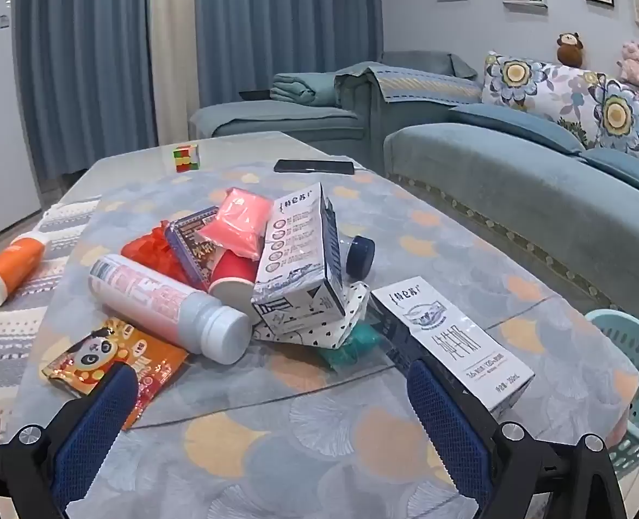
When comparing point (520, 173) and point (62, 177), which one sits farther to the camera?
point (62, 177)

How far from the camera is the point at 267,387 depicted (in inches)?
8.39

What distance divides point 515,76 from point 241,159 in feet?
4.425

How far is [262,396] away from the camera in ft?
0.675

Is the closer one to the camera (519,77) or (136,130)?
(519,77)

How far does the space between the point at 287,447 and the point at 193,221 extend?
0.697 ft

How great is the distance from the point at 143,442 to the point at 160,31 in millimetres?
2341

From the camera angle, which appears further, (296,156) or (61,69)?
(61,69)

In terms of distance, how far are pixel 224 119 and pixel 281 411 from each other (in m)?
1.303

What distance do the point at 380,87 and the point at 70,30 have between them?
6.421 feet

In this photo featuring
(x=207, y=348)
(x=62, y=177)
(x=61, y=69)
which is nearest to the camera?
(x=207, y=348)

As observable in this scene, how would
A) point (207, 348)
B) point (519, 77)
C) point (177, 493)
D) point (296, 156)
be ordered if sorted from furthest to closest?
point (519, 77) > point (296, 156) > point (207, 348) > point (177, 493)

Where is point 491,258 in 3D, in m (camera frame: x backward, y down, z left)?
(-0.376, -0.002, -0.214)

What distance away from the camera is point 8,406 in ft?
0.514

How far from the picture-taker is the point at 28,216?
1.437m

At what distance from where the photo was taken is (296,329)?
0.746ft

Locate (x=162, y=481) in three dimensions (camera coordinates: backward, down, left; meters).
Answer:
(-0.144, 0.127, 0.085)

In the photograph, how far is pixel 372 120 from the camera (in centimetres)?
140.8

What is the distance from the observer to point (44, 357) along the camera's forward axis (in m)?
0.208

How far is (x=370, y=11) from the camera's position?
2160 millimetres

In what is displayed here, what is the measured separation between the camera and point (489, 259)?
373 millimetres

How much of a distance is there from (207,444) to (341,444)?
8.0 centimetres

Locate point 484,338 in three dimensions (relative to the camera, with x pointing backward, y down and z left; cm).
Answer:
(-21.2, 5.4, -11.8)
